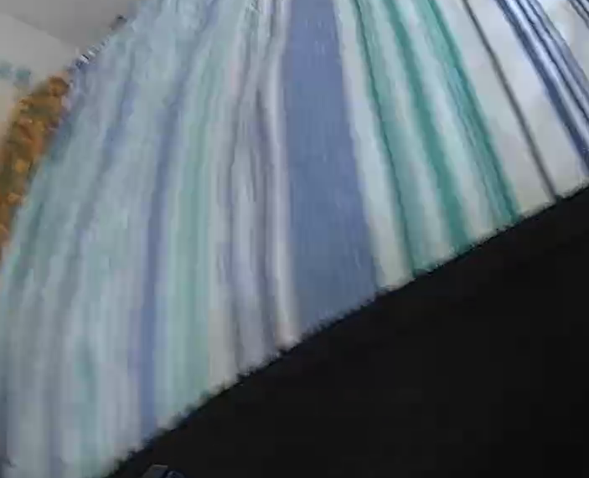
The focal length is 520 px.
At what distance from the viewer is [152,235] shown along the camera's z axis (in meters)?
0.444

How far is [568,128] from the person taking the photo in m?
0.160

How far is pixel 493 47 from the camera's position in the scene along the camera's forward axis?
0.203 metres

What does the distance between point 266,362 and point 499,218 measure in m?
0.134

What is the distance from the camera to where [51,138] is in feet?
4.218

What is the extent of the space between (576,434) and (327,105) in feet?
0.727

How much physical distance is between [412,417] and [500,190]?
0.287 ft

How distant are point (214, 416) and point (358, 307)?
0.387ft

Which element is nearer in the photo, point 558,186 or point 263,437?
point 558,186

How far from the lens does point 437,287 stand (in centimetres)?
17.8

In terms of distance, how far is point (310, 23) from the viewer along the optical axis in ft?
1.165

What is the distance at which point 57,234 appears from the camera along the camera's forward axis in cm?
87.5

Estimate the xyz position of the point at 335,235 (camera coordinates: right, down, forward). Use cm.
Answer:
(1.9, -0.2, 23.9)

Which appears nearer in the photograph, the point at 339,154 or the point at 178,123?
the point at 339,154

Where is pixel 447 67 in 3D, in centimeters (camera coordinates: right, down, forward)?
(6.7, -8.1, 22.1)

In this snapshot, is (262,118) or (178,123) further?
(178,123)

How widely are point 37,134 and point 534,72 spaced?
1.440 metres

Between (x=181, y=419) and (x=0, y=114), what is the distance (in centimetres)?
164.9

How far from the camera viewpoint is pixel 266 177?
12.27 inches

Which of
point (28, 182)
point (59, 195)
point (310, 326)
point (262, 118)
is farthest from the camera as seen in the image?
point (28, 182)

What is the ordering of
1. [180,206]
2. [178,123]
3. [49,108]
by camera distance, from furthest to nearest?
[49,108]
[178,123]
[180,206]

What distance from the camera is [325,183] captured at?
260mm

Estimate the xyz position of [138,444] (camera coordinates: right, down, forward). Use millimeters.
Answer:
(-119, 143, 344)
